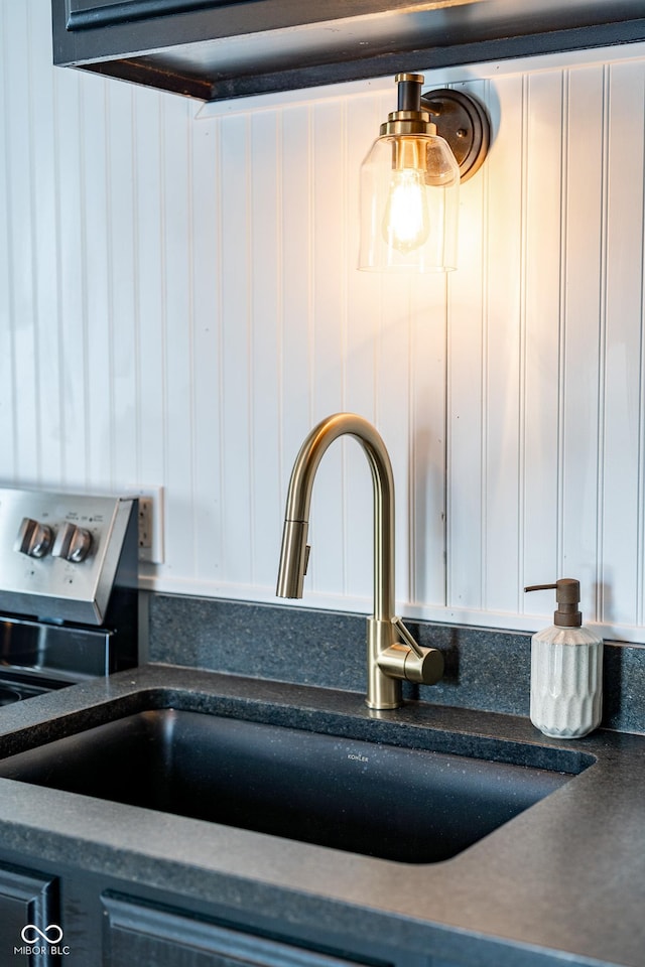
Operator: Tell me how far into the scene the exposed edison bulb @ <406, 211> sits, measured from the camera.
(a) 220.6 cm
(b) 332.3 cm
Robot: (a)
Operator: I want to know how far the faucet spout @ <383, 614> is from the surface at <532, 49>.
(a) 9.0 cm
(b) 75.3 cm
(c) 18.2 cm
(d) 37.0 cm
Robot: (b)
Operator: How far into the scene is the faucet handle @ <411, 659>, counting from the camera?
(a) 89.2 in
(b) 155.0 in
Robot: (a)
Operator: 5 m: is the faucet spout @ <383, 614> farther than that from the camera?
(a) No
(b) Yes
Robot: (a)
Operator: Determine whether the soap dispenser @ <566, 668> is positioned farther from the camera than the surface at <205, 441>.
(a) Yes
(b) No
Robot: (b)
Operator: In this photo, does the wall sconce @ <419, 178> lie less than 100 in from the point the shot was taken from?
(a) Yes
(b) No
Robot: (a)
